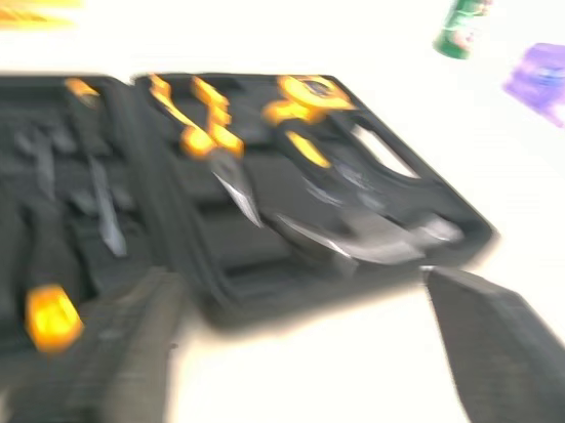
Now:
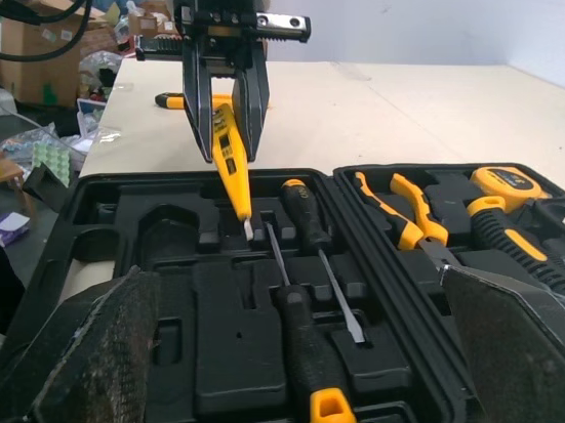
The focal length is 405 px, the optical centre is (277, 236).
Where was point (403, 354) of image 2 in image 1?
[156, 262]
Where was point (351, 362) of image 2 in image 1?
[99, 273]
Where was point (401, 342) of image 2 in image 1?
[156, 250]
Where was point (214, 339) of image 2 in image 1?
out of view
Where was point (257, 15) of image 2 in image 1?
out of view
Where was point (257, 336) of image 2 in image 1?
out of view
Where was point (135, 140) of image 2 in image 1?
out of view
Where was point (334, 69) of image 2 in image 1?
out of view
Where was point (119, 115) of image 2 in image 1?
out of view
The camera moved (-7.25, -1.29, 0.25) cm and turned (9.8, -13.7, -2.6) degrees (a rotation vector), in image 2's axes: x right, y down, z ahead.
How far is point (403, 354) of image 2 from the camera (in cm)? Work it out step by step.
In image 1: (156, 262)
Lens distortion: small
With the camera's turn undone = (156, 262) rotated by (-9.8, 13.7, 2.6) degrees = (252, 327)
Parallax in x = 252 - 403 = -151 px
Pixels from centre = 252 - 277 = -25 px
Depth = (focal length * move right - pixels from centre * move ahead) / parallax = (405 * (-7.25) - (-25) * 0.25) / (-151) = (-2936.25 - (-6.25)) / (-151) = -2930 / (-151) = 19.4 cm
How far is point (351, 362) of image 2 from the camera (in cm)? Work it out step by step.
In image 1: (99, 273)
Lens distortion: small
With the camera's turn undone = (99, 273) rotated by (-9.8, 13.7, 2.6) degrees = (199, 334)
Parallax in x = 199 - 351 = -152 px
Pixels from centre = 199 - 277 = -78 px
Depth = (focal length * move right - pixels from centre * move ahead) / parallax = (405 * (-7.25) - (-78) * 0.25) / (-152) = (-2936.25 - (-19.5)) / (-152) = -2916.75 / (-152) = 19.2 cm
